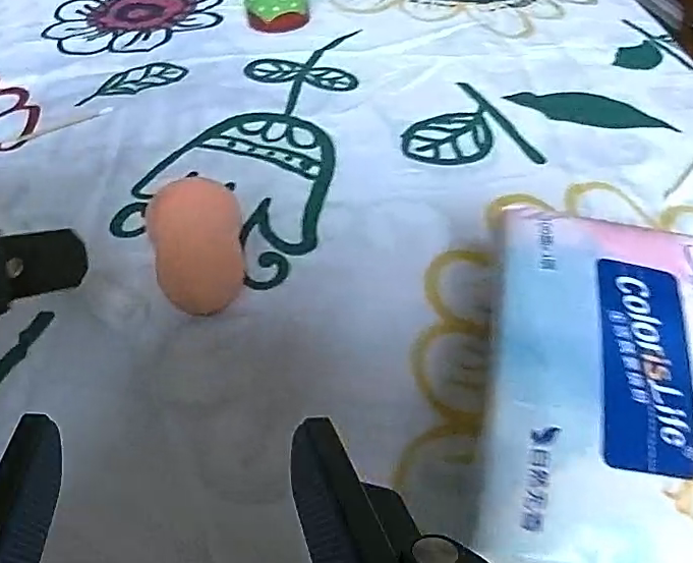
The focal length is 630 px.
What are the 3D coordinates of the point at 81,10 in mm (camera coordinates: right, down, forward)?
(-209, -228, 453)

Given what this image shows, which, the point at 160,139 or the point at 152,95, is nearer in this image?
the point at 160,139

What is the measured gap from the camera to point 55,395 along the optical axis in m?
0.209

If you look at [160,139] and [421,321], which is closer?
[421,321]

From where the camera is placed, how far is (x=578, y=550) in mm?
132

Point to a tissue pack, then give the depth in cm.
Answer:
(629, 403), 15.6 cm

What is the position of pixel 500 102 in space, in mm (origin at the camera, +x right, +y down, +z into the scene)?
(93, -100, 346)

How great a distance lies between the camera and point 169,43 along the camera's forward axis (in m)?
0.395

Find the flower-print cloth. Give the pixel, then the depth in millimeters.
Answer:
(374,149), 312 millimeters

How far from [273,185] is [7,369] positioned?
5.76 inches

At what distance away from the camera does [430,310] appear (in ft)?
0.799

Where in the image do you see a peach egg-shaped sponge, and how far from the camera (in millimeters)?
(196, 245), 226 millimeters

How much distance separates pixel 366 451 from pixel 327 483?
104 millimetres

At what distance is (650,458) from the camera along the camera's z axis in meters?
0.145

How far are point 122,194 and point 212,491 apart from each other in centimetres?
16.0

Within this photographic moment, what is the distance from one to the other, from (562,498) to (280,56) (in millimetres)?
323

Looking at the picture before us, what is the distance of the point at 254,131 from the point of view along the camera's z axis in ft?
1.056

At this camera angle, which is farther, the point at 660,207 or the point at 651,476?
the point at 660,207

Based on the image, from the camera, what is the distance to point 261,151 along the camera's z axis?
12.19 inches

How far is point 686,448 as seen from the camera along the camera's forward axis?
0.147 m
